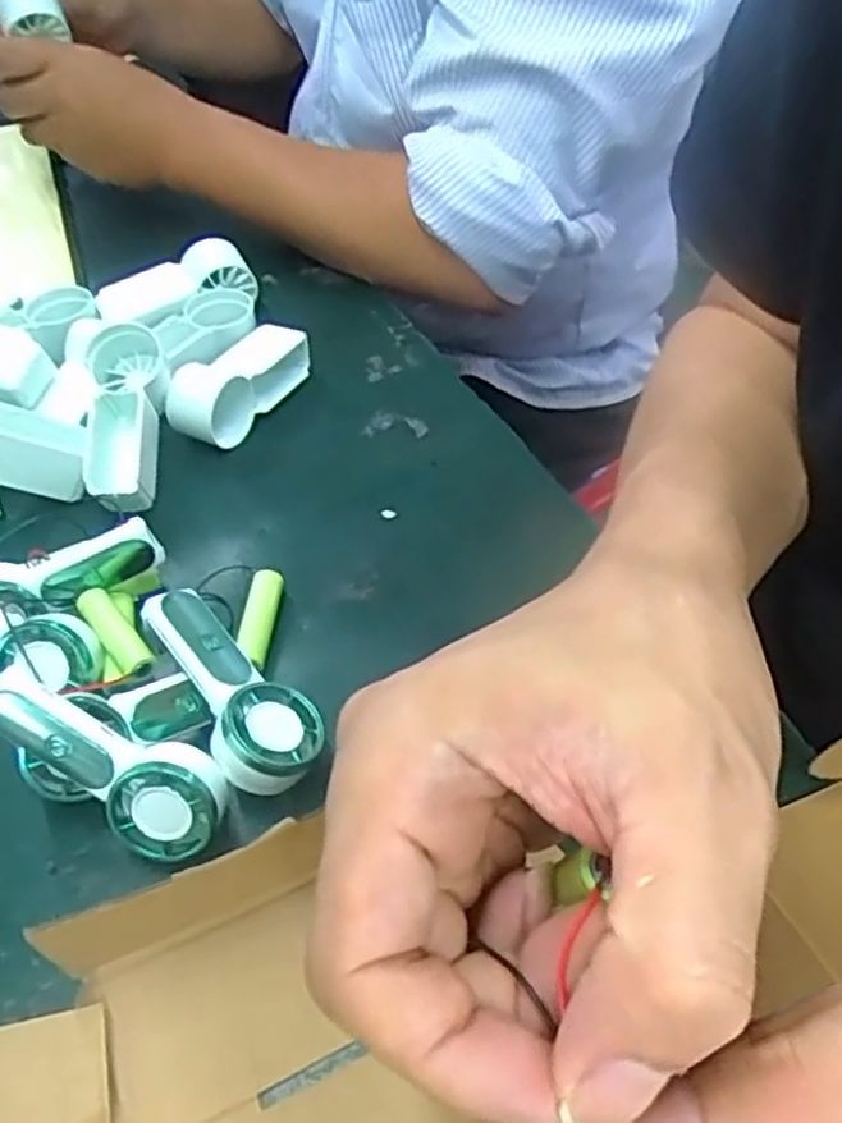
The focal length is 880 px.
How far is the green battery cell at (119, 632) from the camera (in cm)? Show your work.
Edges: (87, 590), (141, 669)
Actual span ≈ 4.1 cm
Span in the image = √((141 − 87)² + (669 − 590)²) = 96 px
Depth = focal length × actual span / span in the image = 880 × 4.1 / 96 = 37.6 cm
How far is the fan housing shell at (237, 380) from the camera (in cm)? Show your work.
Edges: (180, 433), (288, 328)
Actual span ≈ 8.2 cm
Span in the image = √((288 − 180)² + (433 − 328)²) = 151 px
Depth = focal length × actual span / span in the image = 880 × 8.2 / 151 = 47.8 cm
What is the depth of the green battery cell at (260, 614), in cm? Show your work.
Edges: (272, 569), (248, 660)
Actual span ≈ 4.2 cm
Span in the image = √((272 − 248)² + (660 − 569)²) = 94 px
Depth = focal length × actual span / span in the image = 880 × 4.2 / 94 = 39.3 cm
